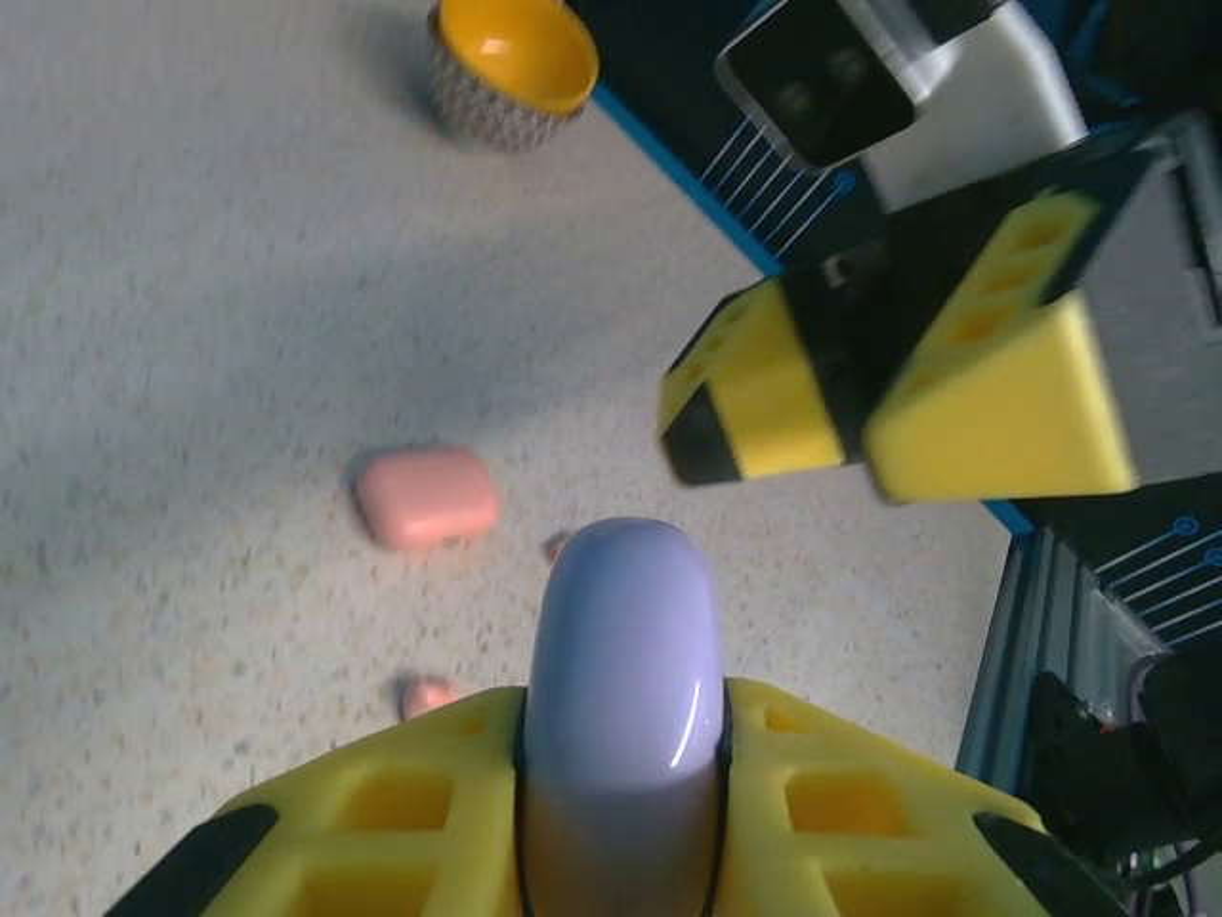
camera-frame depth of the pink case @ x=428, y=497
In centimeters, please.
Looking through the camera, the pink case @ x=428, y=497 is about 31.0 cm away.
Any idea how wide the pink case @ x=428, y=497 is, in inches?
The estimated width of the pink case @ x=428, y=497 is 2.4 in.
